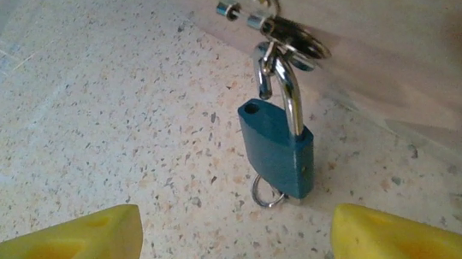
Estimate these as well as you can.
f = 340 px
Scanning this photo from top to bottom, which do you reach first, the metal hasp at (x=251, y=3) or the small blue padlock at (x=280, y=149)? the metal hasp
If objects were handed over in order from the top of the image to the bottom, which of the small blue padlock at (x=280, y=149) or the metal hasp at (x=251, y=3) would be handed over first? the metal hasp
